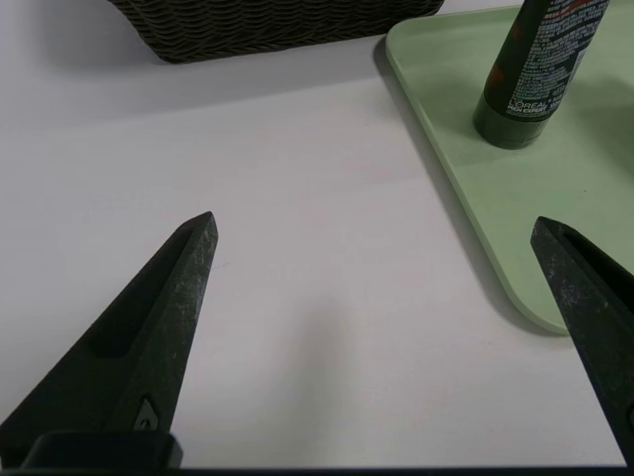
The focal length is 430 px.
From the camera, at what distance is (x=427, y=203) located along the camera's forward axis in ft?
0.863

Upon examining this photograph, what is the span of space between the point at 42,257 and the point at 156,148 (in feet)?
0.309

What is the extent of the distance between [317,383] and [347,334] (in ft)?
0.095

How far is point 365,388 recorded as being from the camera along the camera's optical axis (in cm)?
20.6

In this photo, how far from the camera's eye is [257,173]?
27.5 centimetres

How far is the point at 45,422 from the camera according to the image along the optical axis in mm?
64

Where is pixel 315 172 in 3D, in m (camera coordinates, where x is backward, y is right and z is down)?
(-0.275, -0.001, -0.042)

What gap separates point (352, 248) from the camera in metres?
0.246

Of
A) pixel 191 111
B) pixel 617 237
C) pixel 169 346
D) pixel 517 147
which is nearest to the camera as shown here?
pixel 169 346

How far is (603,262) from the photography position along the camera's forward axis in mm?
95

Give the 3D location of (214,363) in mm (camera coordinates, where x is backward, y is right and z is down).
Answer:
(-213, -50, 62)

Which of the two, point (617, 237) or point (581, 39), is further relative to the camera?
point (617, 237)

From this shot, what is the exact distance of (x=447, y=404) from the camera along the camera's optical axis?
202 mm

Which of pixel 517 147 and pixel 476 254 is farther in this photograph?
pixel 517 147

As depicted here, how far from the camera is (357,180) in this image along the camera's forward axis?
27.2cm

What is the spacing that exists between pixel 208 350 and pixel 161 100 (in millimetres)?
188

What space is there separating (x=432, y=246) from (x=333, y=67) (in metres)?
0.168

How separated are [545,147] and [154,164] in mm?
262

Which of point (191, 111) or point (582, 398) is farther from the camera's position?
point (191, 111)

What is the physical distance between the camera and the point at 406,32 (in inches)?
13.22

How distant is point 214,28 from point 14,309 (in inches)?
8.52

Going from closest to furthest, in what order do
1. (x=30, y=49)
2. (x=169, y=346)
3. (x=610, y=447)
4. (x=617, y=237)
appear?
1. (x=169, y=346)
2. (x=610, y=447)
3. (x=617, y=237)
4. (x=30, y=49)

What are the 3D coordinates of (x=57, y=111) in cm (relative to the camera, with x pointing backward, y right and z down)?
(-30.3, -17.9, -8.8)
